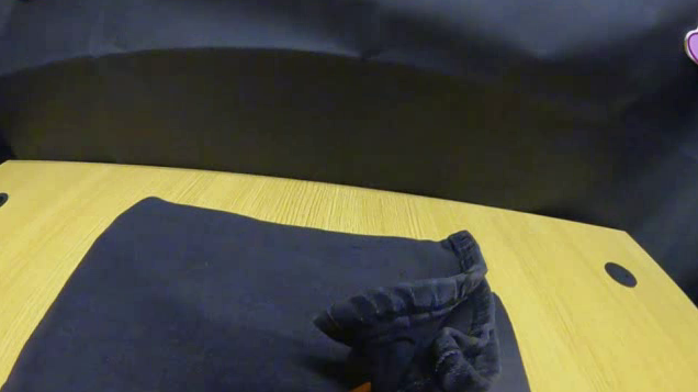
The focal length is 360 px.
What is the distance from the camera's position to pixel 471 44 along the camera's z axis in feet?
1.010

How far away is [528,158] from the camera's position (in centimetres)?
37.9

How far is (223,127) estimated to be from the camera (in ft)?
1.192

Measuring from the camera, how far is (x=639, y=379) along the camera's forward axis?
0.568ft

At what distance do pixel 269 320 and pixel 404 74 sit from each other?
27.8cm

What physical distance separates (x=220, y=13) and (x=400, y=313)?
34.8 centimetres

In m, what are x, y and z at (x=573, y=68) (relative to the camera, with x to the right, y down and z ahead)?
(0.239, -0.174, 0.310)

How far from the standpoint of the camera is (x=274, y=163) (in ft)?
1.273

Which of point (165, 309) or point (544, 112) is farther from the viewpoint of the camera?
point (544, 112)

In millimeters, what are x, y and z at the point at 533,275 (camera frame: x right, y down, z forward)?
(178, 83, 295)

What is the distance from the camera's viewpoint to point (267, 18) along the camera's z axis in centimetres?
29.8

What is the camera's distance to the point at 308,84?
335 millimetres

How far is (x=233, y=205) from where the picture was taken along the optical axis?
338 millimetres

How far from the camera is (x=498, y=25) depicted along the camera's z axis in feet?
0.967

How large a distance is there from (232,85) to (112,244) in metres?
0.206

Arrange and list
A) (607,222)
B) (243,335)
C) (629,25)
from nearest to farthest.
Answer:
1. (243,335)
2. (629,25)
3. (607,222)

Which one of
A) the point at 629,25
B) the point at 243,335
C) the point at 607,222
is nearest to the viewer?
the point at 243,335

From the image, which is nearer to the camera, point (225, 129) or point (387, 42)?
point (387, 42)

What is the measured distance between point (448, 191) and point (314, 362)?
0.969ft

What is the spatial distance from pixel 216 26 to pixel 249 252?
0.837 ft

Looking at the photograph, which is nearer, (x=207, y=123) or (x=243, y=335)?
(x=243, y=335)

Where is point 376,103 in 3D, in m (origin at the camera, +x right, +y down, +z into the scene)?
(0.026, -0.108, 0.347)

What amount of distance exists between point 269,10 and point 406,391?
0.359m
